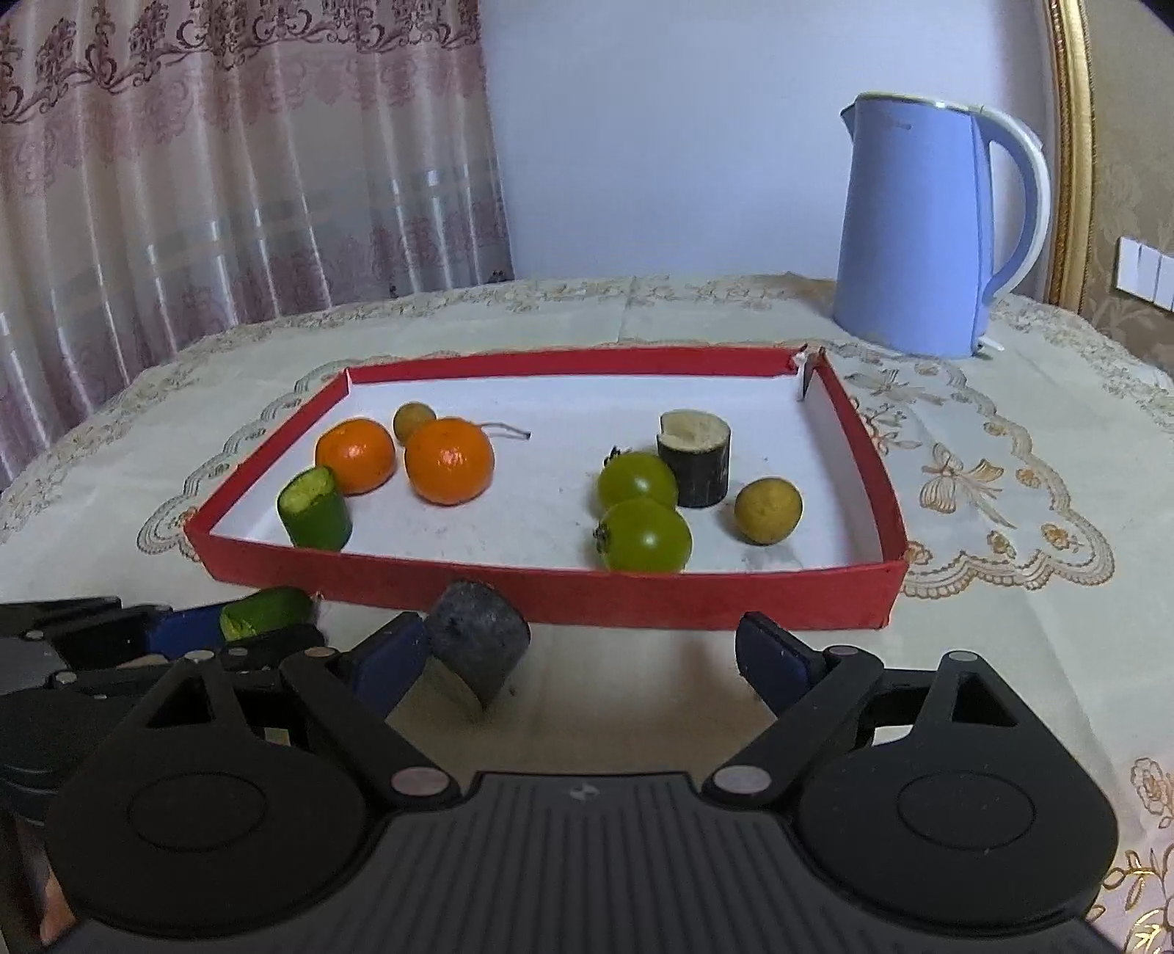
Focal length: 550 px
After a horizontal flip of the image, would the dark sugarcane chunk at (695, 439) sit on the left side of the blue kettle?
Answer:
no
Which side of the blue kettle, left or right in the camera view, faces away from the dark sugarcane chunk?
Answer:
right
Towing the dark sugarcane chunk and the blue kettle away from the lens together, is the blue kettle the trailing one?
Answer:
no
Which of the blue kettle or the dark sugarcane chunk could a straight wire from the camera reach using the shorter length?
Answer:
the dark sugarcane chunk
